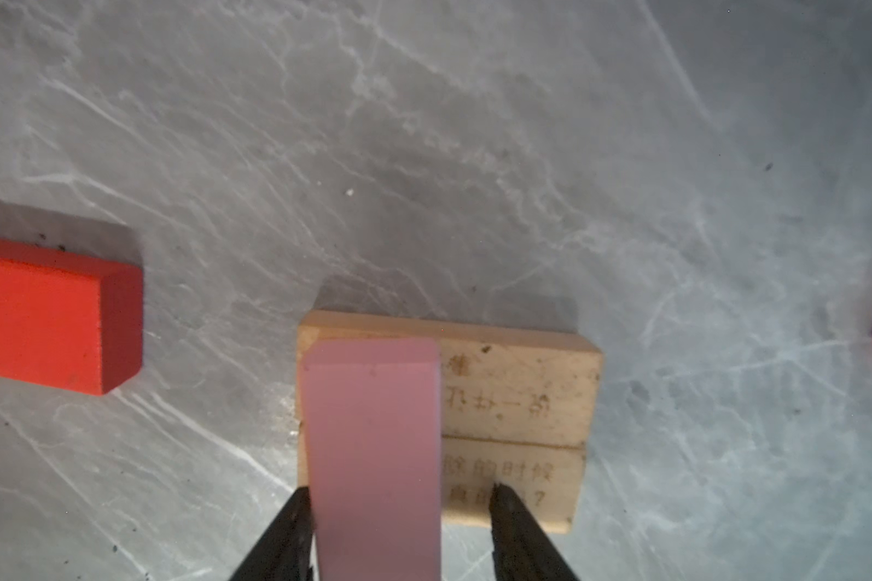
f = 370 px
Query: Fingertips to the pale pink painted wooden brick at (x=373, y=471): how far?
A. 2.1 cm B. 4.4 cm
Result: A.
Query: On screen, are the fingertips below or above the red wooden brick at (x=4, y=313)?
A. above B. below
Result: B.
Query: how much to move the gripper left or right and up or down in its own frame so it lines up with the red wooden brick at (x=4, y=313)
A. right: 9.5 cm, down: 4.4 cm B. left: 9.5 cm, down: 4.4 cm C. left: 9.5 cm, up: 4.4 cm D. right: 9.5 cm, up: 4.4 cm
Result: C.
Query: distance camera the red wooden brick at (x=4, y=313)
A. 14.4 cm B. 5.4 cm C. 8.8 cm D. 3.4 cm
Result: C.
